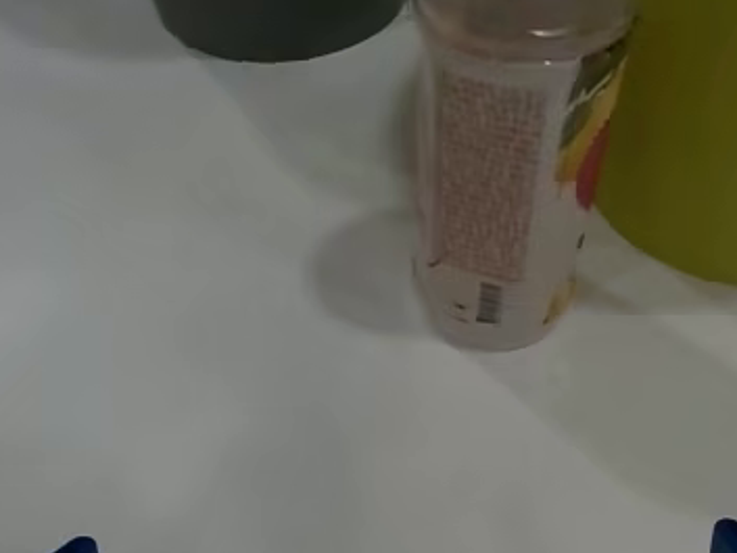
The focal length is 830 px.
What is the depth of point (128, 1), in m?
0.496
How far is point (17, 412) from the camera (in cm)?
31.8
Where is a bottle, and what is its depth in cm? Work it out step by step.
Pixel: (518, 42)
Opposite edges: (421, 35), (628, 31)
Span in the image = √((628 − 421)² + (35 − 31)²) = 207 px
Actual span ≈ 5.8 cm
Depth = focal length × actual span / span in the image = 830 × 5.8 / 207 = 23.3 cm
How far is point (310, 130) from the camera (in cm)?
42.1
